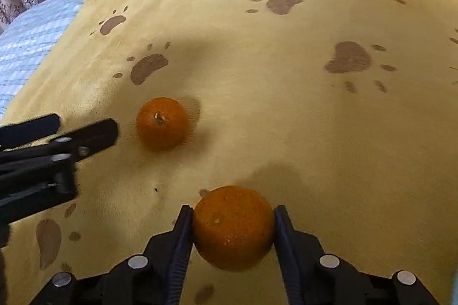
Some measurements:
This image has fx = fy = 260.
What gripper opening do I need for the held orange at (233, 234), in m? about 0.035 m
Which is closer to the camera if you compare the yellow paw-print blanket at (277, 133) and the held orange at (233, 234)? the held orange
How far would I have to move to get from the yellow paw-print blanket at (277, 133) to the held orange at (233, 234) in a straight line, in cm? about 8.9 cm
